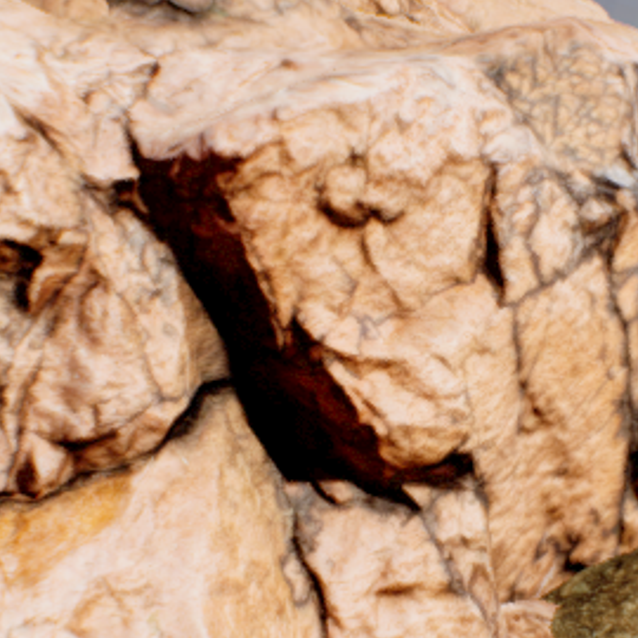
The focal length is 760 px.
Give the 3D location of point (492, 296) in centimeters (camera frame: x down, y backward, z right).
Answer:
(-48, -1746, 414)

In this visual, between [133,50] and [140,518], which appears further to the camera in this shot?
[133,50]

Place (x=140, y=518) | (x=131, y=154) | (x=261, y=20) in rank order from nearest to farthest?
(x=140, y=518), (x=131, y=154), (x=261, y=20)

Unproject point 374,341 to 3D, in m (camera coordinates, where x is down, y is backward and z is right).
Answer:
(0.55, -16.82, 1.31)

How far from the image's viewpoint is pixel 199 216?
16.9 m

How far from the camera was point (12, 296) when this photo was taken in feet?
54.1

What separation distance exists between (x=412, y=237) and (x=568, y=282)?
426 centimetres

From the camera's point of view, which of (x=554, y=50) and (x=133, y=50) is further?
(x=133, y=50)

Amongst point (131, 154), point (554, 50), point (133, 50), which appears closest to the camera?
point (131, 154)

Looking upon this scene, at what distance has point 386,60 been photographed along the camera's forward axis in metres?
21.4

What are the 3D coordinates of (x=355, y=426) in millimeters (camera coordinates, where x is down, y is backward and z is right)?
(2476, -16960, 899)

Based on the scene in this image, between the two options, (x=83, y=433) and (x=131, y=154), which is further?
(x=131, y=154)

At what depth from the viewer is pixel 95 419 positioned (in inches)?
647

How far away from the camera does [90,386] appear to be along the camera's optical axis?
16474 mm

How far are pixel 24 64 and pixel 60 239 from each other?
19.3ft

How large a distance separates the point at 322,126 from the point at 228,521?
28.3 feet

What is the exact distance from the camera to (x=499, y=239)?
58.7ft

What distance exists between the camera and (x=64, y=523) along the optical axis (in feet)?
52.4

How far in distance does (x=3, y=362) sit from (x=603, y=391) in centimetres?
1449

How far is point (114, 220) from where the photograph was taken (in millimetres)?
18015

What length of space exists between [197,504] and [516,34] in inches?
611

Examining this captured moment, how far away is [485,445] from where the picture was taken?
702 inches

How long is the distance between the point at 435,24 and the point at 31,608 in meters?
26.8
